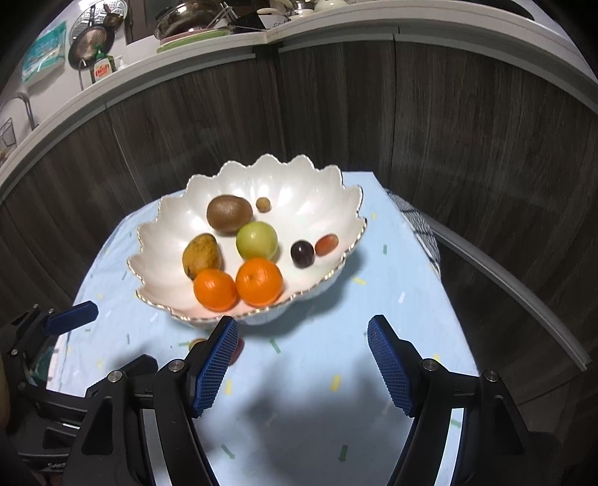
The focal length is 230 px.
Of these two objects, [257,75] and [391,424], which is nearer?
[391,424]

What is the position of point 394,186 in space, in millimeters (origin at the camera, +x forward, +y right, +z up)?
(408, 179, 137)

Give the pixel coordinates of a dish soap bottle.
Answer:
[102,71]

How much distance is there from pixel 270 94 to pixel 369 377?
67.1 centimetres

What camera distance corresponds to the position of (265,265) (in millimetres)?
213

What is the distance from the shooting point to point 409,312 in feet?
0.676

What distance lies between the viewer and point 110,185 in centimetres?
39.6

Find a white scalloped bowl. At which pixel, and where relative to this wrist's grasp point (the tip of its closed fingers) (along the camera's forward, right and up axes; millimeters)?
[318, 202], offset (180, 21, 111)

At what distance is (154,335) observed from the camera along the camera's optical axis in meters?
0.216

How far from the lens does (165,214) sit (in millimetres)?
286

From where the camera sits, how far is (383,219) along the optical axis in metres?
0.302

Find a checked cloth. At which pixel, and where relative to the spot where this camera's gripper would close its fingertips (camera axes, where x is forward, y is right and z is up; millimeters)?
(422, 228), offset (162, 169, 77)

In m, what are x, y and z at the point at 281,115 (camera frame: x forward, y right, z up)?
(0.574, -0.060, 0.409)

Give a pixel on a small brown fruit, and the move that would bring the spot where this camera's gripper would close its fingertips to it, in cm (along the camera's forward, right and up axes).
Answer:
(262, 204), offset (19.7, -5.8, 11.4)

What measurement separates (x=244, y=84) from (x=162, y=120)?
0.227 m

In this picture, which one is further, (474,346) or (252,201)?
(474,346)

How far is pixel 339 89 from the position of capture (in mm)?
369

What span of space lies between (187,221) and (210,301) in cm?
16.9

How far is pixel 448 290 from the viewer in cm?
40.7

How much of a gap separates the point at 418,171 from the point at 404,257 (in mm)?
192

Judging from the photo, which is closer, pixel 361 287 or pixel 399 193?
pixel 361 287
